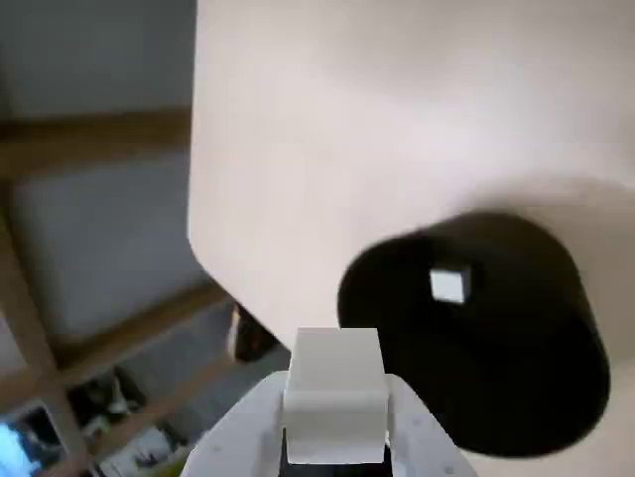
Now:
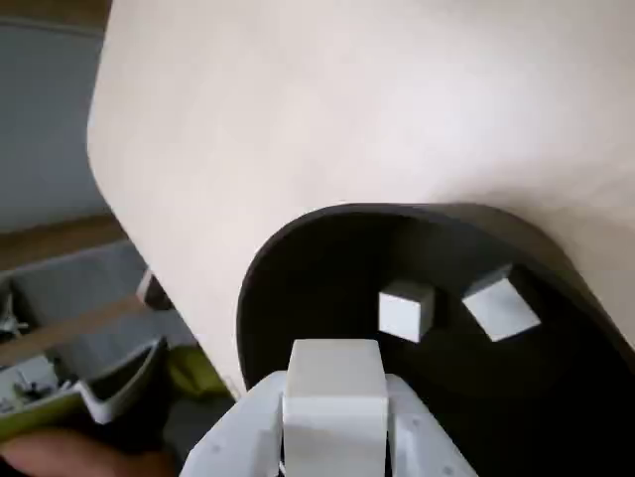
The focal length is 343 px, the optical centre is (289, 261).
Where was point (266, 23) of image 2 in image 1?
[267, 48]
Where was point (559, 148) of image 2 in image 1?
[510, 93]
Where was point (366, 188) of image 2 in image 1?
[370, 159]
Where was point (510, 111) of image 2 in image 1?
[467, 74]
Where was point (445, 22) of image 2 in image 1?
[404, 17]
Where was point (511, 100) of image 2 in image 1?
[466, 65]
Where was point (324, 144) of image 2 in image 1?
[331, 132]
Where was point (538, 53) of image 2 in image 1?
[478, 24]
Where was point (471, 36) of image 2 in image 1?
[425, 23]
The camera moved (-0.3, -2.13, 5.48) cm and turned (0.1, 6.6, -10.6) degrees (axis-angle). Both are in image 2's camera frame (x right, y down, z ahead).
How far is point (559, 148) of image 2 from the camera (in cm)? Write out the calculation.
Match in image 1: (510, 93)
Lens distortion: small
Corrected for the turn = (510, 93) rotated by (-0.1, -6.6, 10.6) degrees = (482, 142)
Disparity in x = 482 - 559 = -77 px
Pixels from centre = 482 - 289 = 193 px
Depth = (focal length × move right - pixels from centre × move ahead) / disparity = (343 × (-0.3) - 193 × 5.48) / (-77) = (-102.9 - 1057.64) / (-77) = -1160.54 / (-77) = 15.1 cm
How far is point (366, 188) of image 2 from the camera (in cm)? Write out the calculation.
Match in image 1: (370, 159)
Lens distortion: small
Corrected for the turn = (370, 159) rotated by (-0.1, -6.6, 10.6) degrees = (346, 175)
Disparity in x = 346 - 366 = -20 px
Pixels from centre = 346 - 289 = 57 px
Depth = (focal length × move right - pixels from centre × move ahead) / disparity = (343 × (-0.3) - 57 × 5.48) / (-20) = (-102.9 - 312.36) / (-20) = -415.26 / (-20) = 20.8 cm
